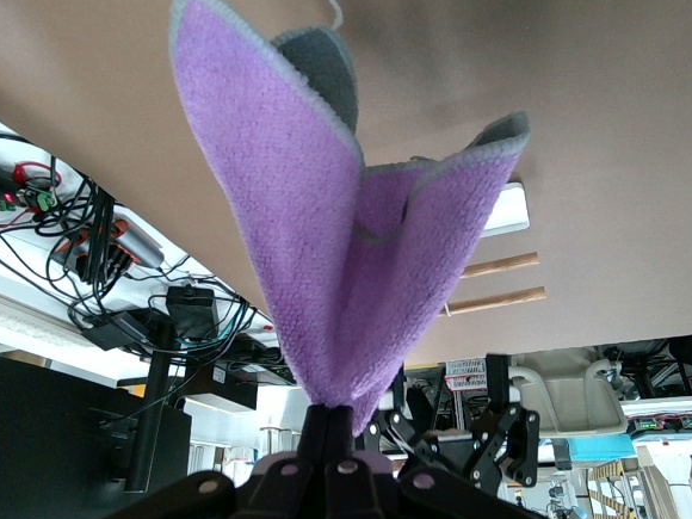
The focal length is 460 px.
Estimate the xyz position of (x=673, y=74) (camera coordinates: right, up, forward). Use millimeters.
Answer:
(301, 170, 410)

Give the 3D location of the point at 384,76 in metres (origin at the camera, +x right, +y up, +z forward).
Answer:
(0.036, 0.168, 0.423)

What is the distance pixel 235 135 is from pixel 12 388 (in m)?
0.78

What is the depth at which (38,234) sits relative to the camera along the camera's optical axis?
0.66 meters

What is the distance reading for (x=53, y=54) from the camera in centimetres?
41.4

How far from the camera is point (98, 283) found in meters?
0.70

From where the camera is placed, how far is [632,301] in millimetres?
876

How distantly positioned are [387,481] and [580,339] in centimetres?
109.3

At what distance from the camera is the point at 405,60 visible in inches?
16.01

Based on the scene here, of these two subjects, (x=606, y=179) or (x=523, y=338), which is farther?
(x=523, y=338)

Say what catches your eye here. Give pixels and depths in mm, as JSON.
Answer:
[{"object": "towel", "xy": [337, 235], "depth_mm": 168}]

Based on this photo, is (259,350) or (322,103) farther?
(259,350)

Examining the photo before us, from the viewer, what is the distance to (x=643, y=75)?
411 millimetres

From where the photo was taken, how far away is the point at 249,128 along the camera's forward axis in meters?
0.16

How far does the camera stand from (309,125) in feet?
0.53

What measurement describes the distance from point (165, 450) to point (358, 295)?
3.268 ft

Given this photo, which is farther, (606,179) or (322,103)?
(606,179)

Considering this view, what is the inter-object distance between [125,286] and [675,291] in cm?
101.6
